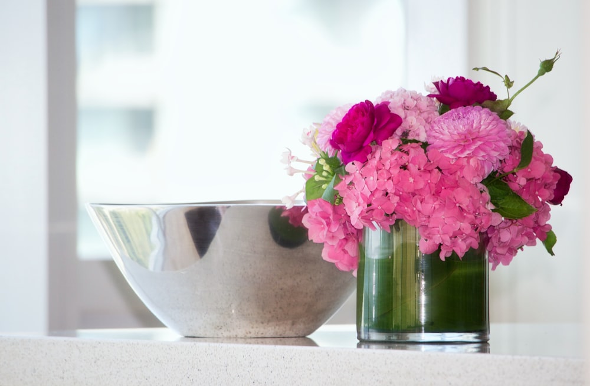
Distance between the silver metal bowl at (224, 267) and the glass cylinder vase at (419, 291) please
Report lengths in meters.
0.218 m
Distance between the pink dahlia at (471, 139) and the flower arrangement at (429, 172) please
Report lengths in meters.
0.049 m
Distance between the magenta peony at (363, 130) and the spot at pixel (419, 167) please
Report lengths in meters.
0.063 m
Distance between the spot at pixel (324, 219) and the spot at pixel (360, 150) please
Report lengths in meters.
0.086 m
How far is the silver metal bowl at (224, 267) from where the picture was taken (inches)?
45.1 in
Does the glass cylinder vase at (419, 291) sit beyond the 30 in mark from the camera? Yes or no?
Yes
